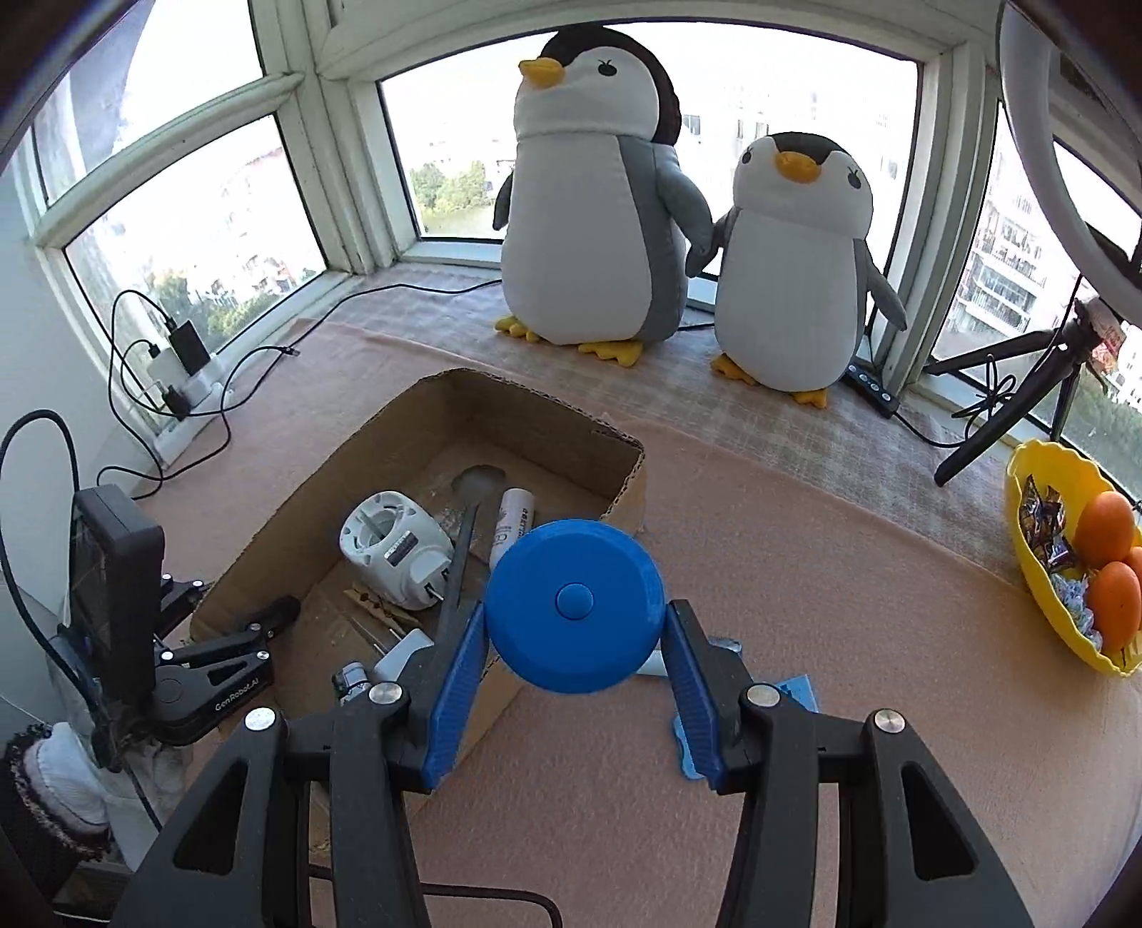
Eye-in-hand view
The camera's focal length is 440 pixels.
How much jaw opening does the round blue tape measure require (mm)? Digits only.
46
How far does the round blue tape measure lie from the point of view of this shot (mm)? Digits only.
110
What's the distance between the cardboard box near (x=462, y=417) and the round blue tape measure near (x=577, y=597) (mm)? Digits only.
243
